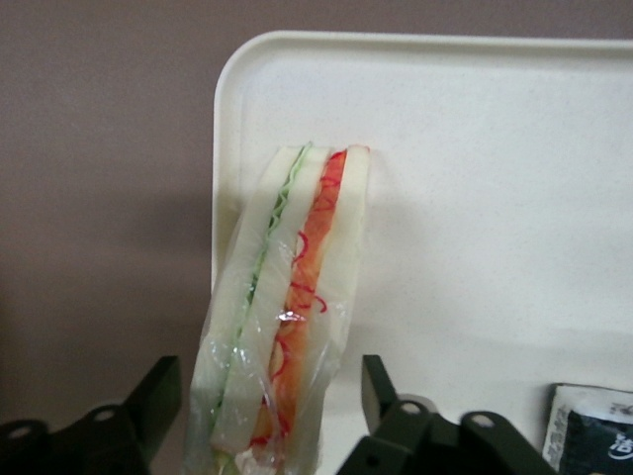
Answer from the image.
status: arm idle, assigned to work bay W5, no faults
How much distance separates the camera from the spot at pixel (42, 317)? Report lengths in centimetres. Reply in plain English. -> The depth is 25.1 centimeters.
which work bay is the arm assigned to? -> it's assigned to work bay W5.
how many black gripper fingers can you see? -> two
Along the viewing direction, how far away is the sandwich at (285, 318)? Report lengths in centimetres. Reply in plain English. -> That's 12.9 centimeters.
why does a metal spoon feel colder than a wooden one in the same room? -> metal conducts heat away from your hand faster than wood does.
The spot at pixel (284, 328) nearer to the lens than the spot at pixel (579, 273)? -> Yes
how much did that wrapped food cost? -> i can't tell the price from the photo.
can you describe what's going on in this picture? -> a sandwich in clear wrapping, with green and reddish-orange fillings, is lying on a pale tray on a brownish surface. two black gripper fingers reach in from the bottom, and a black and white packet is partly visible in the lower right corner.
